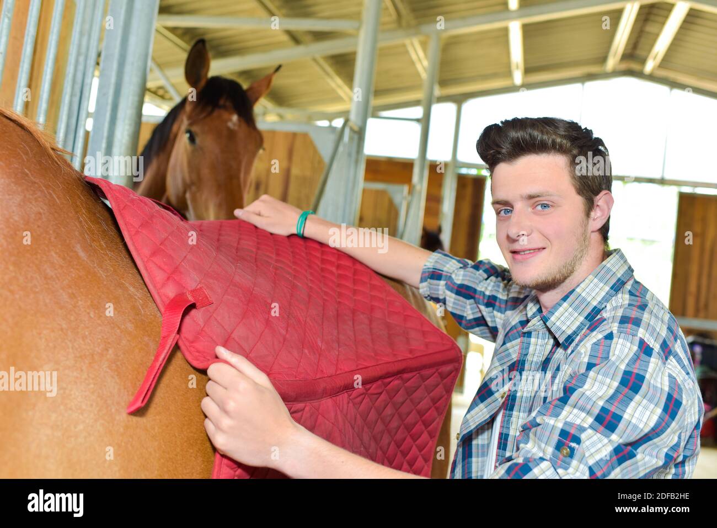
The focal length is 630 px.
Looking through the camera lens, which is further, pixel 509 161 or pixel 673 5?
pixel 673 5

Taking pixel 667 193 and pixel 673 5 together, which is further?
pixel 667 193

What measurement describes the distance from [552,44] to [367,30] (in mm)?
6982

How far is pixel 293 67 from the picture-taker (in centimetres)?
935

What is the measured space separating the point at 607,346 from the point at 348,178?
309cm

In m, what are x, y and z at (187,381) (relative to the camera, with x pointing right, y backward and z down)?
(-0.21, -0.78, 0.14)

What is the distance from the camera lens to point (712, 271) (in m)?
11.0

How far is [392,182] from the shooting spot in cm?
1116

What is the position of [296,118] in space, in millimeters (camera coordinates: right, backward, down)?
(-1104, -11258, -2581)

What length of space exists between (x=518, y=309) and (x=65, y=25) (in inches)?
47.1

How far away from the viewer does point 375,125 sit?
12.1 meters

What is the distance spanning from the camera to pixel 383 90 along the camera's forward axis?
11.4 meters

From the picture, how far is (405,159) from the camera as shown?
12508 millimetres

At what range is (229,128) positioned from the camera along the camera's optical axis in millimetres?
3240

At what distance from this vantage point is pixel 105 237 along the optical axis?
0.81m

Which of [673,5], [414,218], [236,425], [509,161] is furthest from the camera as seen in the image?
[673,5]

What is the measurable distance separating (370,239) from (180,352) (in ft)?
2.54

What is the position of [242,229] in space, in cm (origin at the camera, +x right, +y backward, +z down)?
(-23, -125, -7)

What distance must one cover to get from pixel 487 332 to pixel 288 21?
4.69 m

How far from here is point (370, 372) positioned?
1037mm

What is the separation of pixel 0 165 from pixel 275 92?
10.2 metres

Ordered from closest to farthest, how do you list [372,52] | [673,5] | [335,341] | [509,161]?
[335,341] → [509,161] → [372,52] → [673,5]
